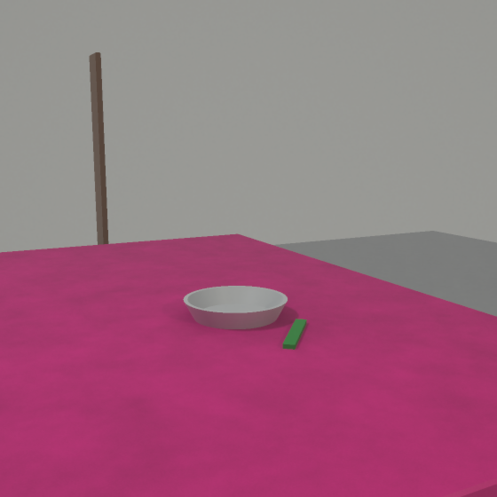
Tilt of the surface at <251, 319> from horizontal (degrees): 62
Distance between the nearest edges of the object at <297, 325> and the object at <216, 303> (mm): 17
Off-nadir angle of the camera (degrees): 80
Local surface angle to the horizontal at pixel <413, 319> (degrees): 0
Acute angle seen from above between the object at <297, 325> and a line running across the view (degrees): 77
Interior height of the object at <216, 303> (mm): 17
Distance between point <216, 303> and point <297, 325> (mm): 112
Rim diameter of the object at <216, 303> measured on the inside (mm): 98
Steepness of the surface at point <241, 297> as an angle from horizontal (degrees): 62
